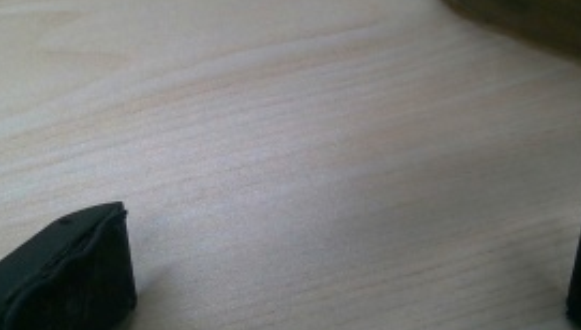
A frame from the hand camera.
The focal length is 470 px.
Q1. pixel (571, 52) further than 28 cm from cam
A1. Nope.

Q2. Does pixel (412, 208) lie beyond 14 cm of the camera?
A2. Nope.

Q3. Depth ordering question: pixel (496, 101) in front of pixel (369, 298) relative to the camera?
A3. Nope.

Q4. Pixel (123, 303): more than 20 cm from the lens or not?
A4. Nope.

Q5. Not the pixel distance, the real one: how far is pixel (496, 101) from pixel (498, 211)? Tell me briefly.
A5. 3.3 cm

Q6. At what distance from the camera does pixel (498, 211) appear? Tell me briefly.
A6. 10.9 cm, roughly.

